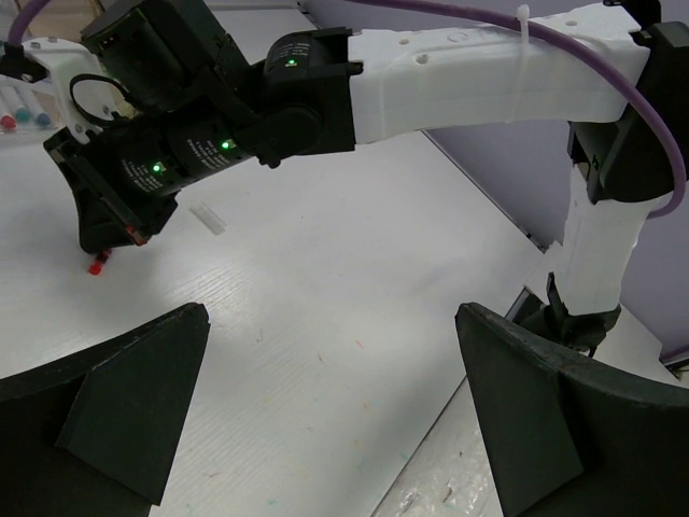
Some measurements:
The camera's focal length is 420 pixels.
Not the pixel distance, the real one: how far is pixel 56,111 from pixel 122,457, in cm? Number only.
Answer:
47.7
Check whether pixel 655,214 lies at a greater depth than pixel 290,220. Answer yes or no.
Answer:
no
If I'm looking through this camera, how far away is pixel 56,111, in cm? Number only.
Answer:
44.0
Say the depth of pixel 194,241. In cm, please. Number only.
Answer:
44.7
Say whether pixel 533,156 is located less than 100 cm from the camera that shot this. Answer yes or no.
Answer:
yes
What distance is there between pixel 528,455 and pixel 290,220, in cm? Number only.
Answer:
45.9
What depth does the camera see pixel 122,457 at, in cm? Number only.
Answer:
9.5
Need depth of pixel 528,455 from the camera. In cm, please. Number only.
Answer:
9.4
